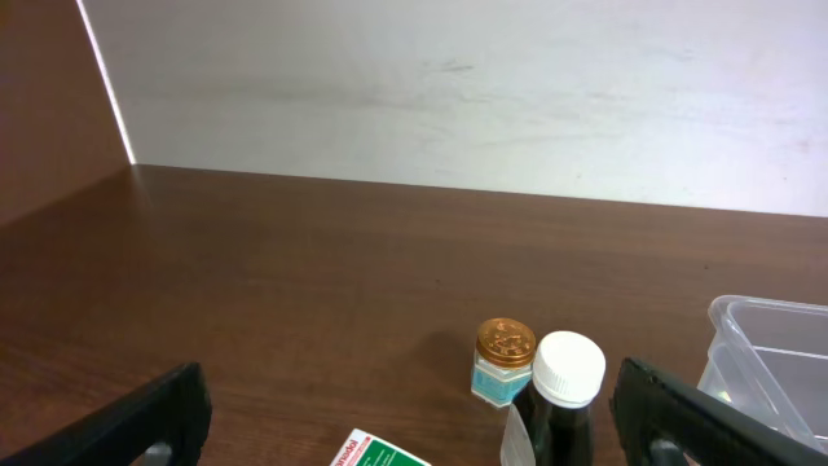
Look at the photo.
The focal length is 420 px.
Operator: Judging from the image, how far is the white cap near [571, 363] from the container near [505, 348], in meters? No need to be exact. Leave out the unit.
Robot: 0.09
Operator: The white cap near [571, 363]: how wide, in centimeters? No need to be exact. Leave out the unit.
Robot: 3
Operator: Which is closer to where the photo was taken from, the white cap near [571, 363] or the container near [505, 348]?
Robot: white cap
